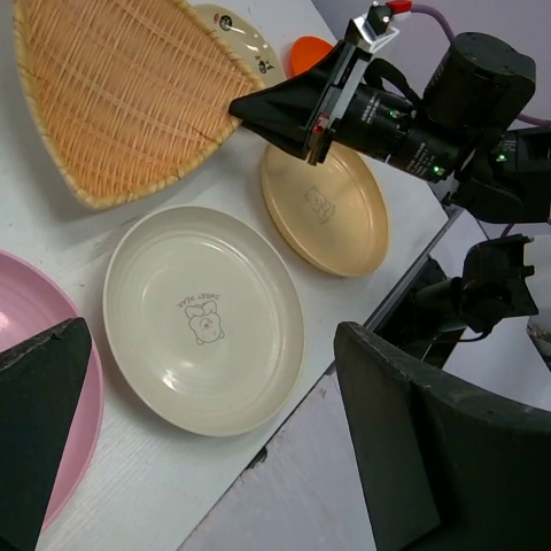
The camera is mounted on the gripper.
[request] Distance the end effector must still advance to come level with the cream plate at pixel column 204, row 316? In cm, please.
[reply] 14.5
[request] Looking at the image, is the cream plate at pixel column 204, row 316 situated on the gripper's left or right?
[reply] left
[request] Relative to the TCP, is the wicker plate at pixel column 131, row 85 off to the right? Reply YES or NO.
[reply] NO
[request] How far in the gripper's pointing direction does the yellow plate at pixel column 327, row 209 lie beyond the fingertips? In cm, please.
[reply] 33.0
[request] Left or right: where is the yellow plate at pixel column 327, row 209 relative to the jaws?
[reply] right
